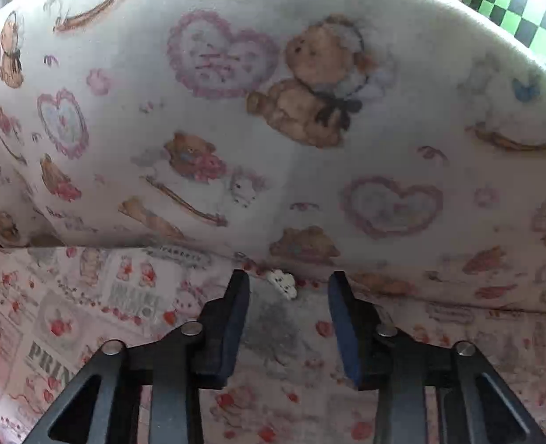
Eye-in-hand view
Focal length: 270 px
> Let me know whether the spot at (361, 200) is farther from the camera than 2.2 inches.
Yep.
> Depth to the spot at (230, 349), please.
~3.1 inches.
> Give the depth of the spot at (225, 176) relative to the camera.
~3.6 inches.
